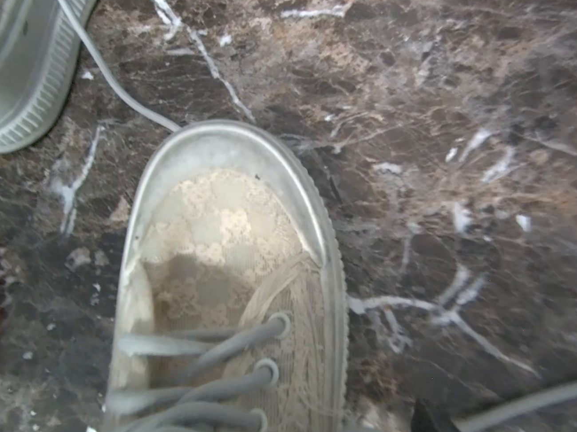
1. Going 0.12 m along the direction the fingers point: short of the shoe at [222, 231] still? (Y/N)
N
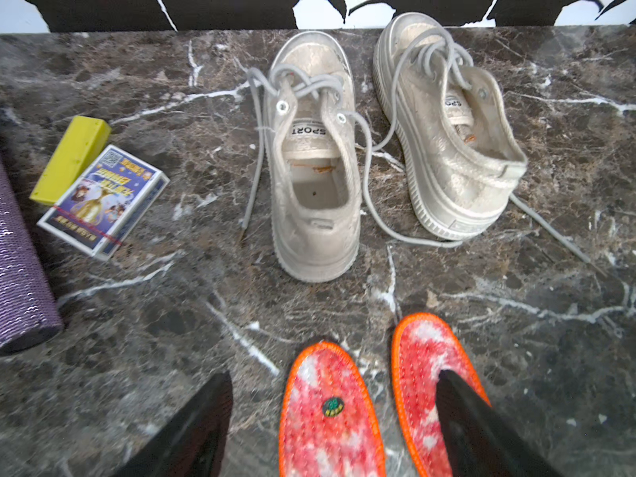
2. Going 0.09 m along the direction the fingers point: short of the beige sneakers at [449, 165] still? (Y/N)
Y
